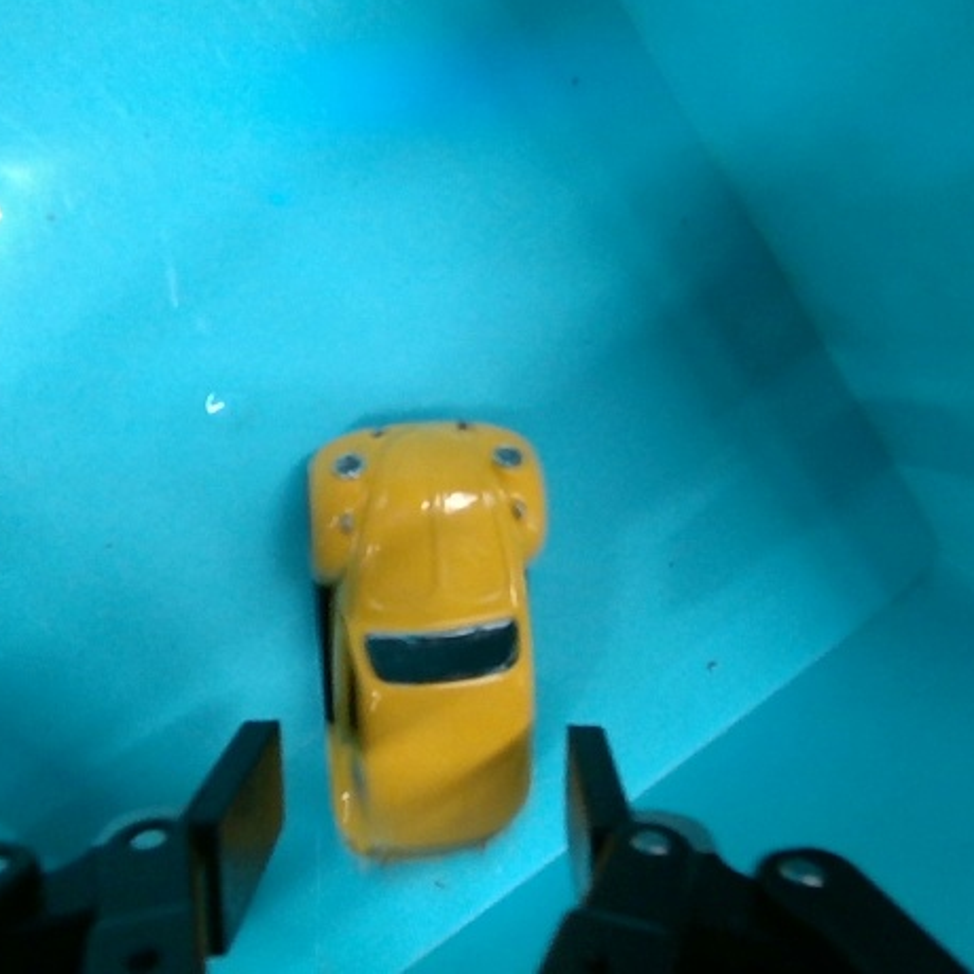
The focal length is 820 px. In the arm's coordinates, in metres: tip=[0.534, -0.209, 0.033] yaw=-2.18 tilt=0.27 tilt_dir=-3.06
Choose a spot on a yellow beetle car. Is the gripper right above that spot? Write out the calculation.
Yellow beetle car: at (428, 646)
Where the gripper would land: (427, 767)
Offset right in the picture ≈ 0.001 m
Offset up in the picture ≈ 0.028 m
Picture right, in the arm's axes = (cos(yaw), sin(yaw)) = (cos(-2.18), sin(-2.18)) = (-0.572, -0.820)
Picture up, in the arm's axes = (-sin(yaw), cos(yaw)) = (0.820, -0.572)
Move = offset right × picture right + offset up × picture up = 0.001 × (-0.572, -0.820) + 0.028 × (0.820, -0.572) = (0.022, -0.017) m
Goal = tip + move = (0.534, -0.209) + (0.022, -0.017) = (0.556, -0.226) m
Length of the move = √(0.022² + (-0.017)²) = 0.028 m
Lined up (within 0.02 m)? 0.028 ≥ 0.02, so no
